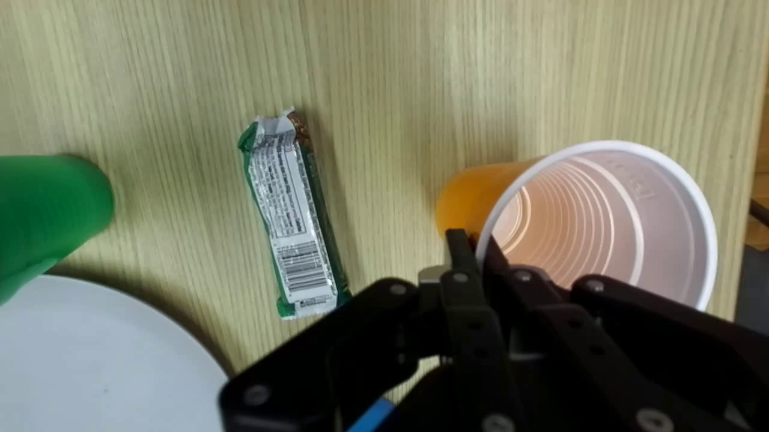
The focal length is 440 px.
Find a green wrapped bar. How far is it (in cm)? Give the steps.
Pixel: (291, 222)
Opposite edges: (263, 221), (326, 206)
Size in the image = √((326 − 263)² + (221 − 206)²) = 65 px
Actual size ≈ 4.0 cm
Depth = focal length × actual size ÷ size in the image = 440 × 4.0 ÷ 65 = 27.1 cm
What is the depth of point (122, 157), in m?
0.292
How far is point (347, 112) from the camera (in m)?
0.283
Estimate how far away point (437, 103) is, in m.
0.281
